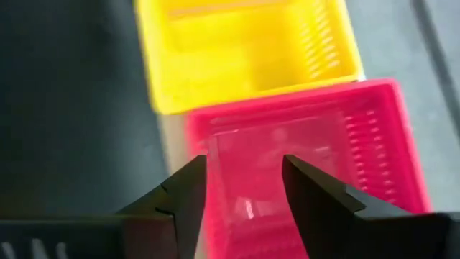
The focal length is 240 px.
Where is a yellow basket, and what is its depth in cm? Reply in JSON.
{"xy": [233, 50], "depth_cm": 24.4}
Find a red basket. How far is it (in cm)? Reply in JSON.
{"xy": [338, 125], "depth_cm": 22.8}
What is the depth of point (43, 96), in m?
0.259
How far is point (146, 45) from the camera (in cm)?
17.0
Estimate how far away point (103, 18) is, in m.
0.275
